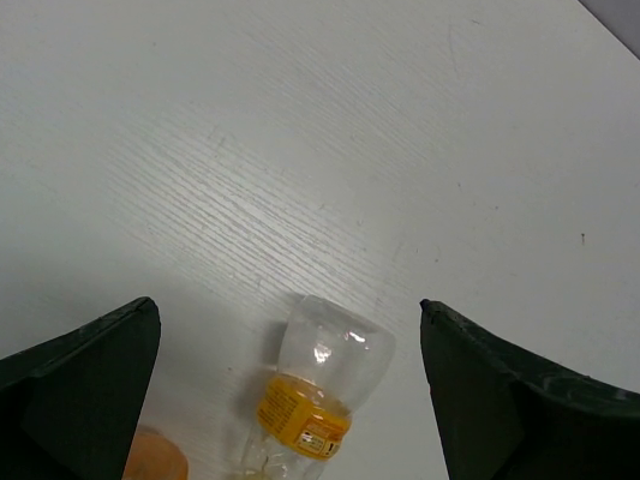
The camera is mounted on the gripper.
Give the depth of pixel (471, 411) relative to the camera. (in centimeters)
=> 10.2 cm.
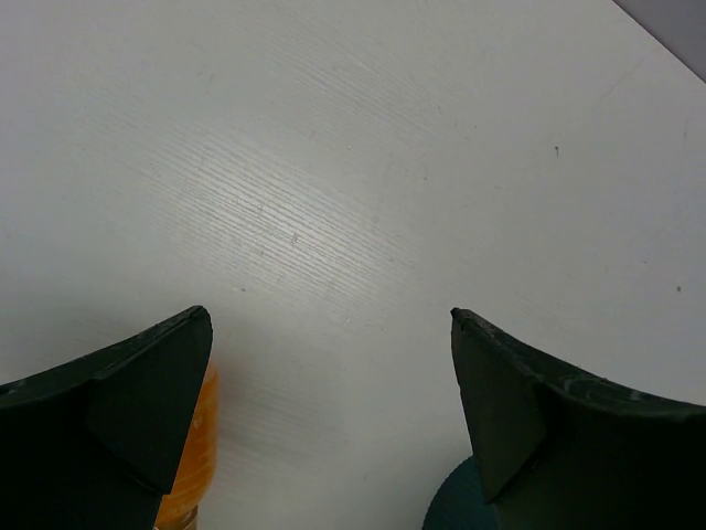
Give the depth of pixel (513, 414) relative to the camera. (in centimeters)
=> 9.3 cm.
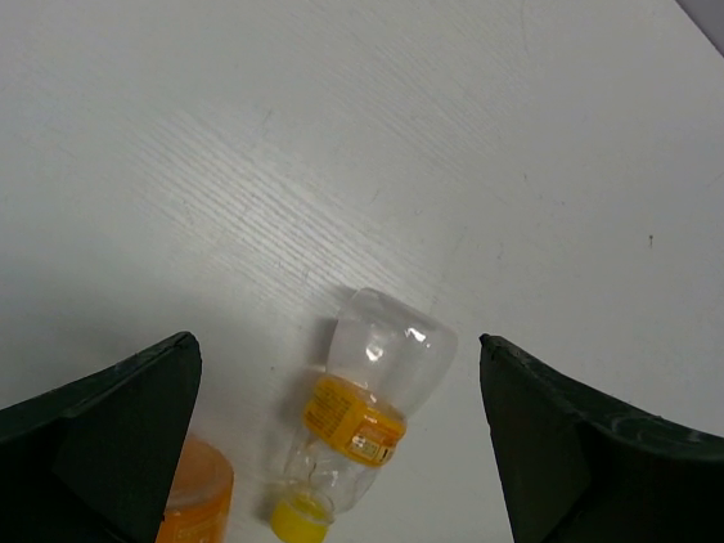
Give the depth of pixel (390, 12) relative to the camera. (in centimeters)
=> 32.2 cm.
